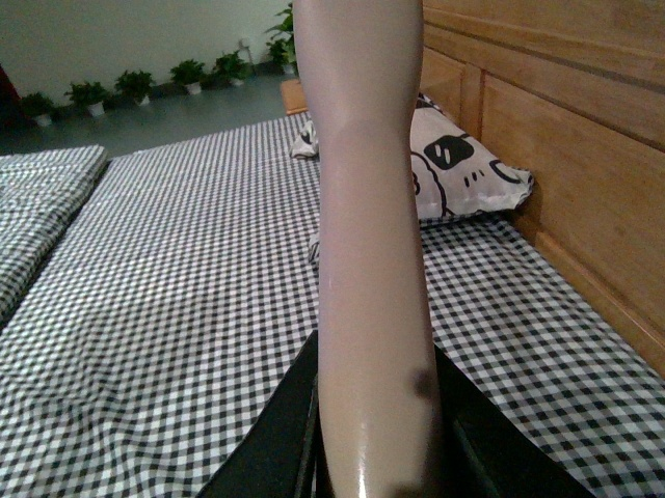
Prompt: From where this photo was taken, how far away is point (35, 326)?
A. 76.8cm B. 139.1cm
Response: A

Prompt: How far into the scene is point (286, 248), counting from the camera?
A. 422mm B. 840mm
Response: B

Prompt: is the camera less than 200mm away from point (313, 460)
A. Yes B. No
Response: A

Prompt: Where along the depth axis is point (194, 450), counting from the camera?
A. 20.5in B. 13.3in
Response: A

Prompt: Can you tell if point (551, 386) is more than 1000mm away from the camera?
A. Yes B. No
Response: B

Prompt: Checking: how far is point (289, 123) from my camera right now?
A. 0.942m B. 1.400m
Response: B

